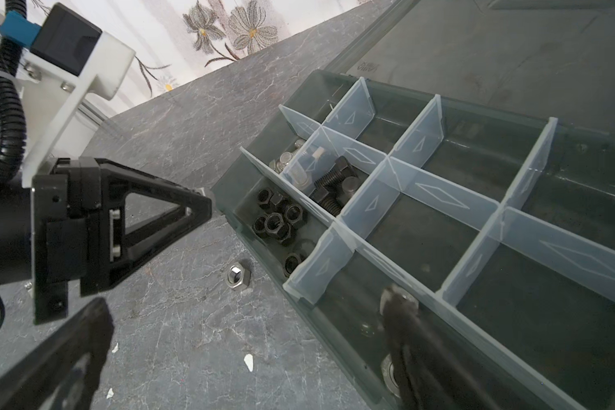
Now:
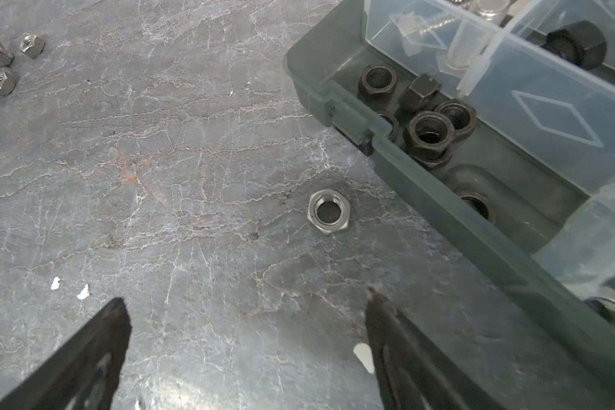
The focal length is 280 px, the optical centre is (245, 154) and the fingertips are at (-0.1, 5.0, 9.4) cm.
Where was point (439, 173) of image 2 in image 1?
[291, 246]
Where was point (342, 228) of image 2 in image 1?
[241, 286]
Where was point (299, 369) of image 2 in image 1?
[217, 375]
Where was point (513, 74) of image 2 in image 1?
[295, 191]
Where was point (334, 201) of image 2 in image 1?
[239, 270]
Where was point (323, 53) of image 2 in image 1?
[235, 186]
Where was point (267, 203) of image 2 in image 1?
[212, 276]
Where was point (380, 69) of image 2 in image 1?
[264, 191]
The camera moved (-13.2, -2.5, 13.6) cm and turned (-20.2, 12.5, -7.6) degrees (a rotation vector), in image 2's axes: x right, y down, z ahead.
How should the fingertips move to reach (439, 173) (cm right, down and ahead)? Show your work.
In image 1: (291, 246)
Lens distortion: small
Without the rotation = (291, 246) rotated by (20.2, -12.5, 7.6) degrees = (223, 145)
Parallax in x = 223 - 439 = -216 px
Pixels from centre = 223 - 245 = -22 px
Depth = (focal length * move right - pixels from centre * move ahead) / parallax = (280 * (-13.2) - (-22) * 13.6) / (-216) = (-3696 - (-299.2)) / (-216) = -3396.8 / (-216) = 15.7 cm
Right of the camera = (x - centre x) * depth / focal length = (439 - 245) * 15.7 / 280 = 10.9 cm
Down from the camera = (y - centre y) * depth / focal length = (173 - 154) * 15.7 / 280 = 1.1 cm
Offset = (right, down, depth) - fingertips = (10.9, 1.1, 15.7) - (-0.1, 5.0, 9.4) = (11.0, -3.9, 6.3) cm
Between the fingers? no
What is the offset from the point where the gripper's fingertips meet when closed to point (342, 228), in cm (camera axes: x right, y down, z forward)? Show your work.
In image 1: (241, 286)
Lens distortion: small
Without the rotation = (241, 286) rotated by (20.2, -12.5, 7.6) degrees = (171, 175)
Parallax in x = 171 - 342 = -171 px
Pixels from centre = 171 - 245 = -74 px
Depth = (focal length * move right - pixels from centre * move ahead) / parallax = (280 * (-13.2) - (-74) * 13.6) / (-171) = (-3696 - (-1006.4)) / (-171) = -2689.6 / (-171) = 15.7 cm
Right of the camera: about 5.4 cm
Down from the camera: about 3.9 cm
Offset = (right, down, depth) - fingertips = (5.4, 3.9, 15.7) - (-0.1, 5.0, 9.4) = (5.5, -1.1, 6.3) cm
Between the fingers? no
